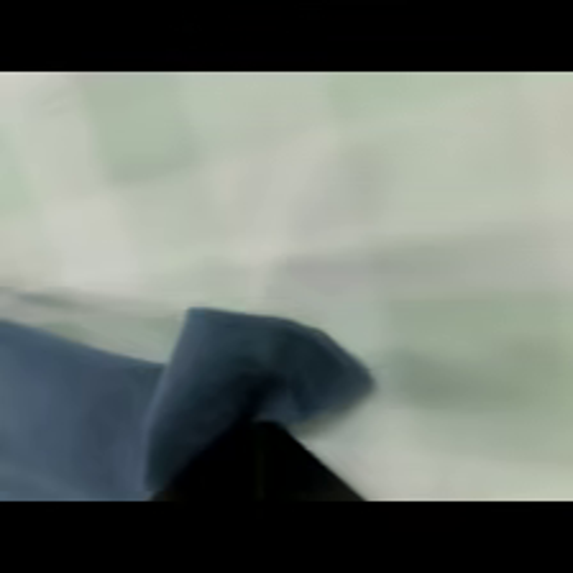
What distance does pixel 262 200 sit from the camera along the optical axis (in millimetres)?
169

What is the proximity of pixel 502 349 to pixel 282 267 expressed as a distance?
0.209ft

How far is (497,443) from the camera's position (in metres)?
0.150

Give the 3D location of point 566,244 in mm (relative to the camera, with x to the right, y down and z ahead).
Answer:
(67, -16, 123)

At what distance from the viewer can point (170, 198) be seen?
18.9 centimetres

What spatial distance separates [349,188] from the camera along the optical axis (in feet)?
0.496

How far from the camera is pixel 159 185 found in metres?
0.189

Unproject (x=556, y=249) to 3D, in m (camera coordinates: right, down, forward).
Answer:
(0.065, -0.015, 0.125)

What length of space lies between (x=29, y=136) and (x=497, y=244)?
17.2 cm

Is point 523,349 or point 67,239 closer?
point 523,349

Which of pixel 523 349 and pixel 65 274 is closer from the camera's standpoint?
pixel 523 349

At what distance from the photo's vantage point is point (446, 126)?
0.133 metres

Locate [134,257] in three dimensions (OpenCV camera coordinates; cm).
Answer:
(-4.1, -2.2, 20.8)

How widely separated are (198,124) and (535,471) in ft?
0.431

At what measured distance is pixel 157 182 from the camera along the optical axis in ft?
0.621

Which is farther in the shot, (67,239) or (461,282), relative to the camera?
(67,239)

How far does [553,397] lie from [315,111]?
9.1cm

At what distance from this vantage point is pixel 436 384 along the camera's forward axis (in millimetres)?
154

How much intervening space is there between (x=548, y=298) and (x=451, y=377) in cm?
3.2

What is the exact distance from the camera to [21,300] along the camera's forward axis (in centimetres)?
26.1

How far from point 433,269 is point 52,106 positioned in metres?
0.145
